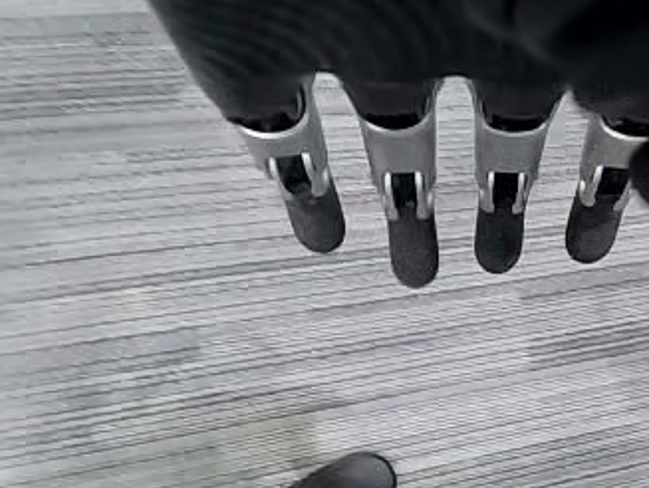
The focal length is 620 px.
larger camera distance pixel (648, 157) or pixel (556, 290) - pixel (556, 290)
dist pixel (2, 197) to pixel (648, 157) - 59.5 cm
est. distance pixel (556, 290) to pixel (143, 42) - 43.3 cm
camera range to pixel (259, 463) - 52.7 cm
